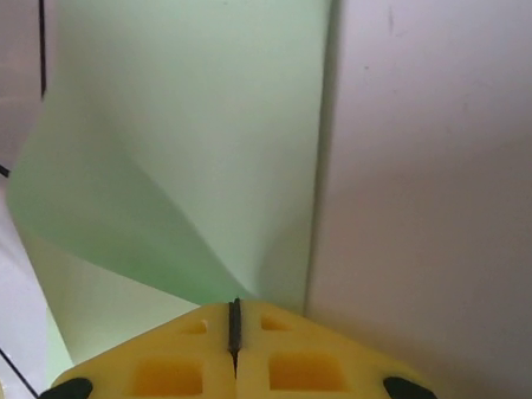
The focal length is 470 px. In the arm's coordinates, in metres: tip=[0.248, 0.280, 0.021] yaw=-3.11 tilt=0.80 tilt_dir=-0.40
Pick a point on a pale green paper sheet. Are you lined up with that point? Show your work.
Pale green paper sheet: at (163, 174)
Spot straight below the gripper: (269, 309)
Error right in the image ≈ -0.032 m
Error up in the image ≈ 0.026 m
Image right, in the arm's axes = (cos(yaw), sin(yaw)) = (cos(-3.11), sin(-3.11)) = (-1.000, -0.032)
Image up, in the arm's axes = (-sin(yaw), cos(yaw)) = (0.032, -1.000)
Move = error right × image right + error up × image up = -0.032 × (-1.000, -0.032) + 0.026 × (0.032, -1.000) = (0.033, -0.025) m
New position = tip + move = (0.248, 0.280) + (0.033, -0.025) = (0.281, 0.255) m
Distance to move = √(0.033² + (-0.025)²) = 0.041 m
Lined up (within 0.02 m)? 0.041 ≥ 0.02, so no
